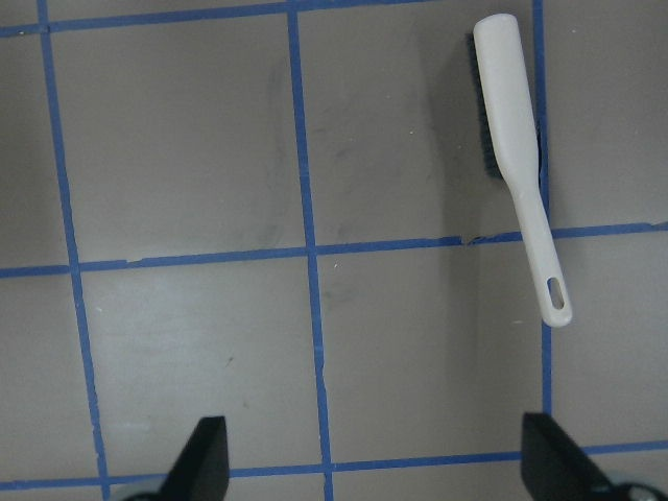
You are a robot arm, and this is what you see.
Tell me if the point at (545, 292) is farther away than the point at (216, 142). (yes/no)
no
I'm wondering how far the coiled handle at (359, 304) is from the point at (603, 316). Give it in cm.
I can't tell, because I don't see any coiled handle.
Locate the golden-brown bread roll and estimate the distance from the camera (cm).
I can't see the golden-brown bread roll here.
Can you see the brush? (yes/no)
yes
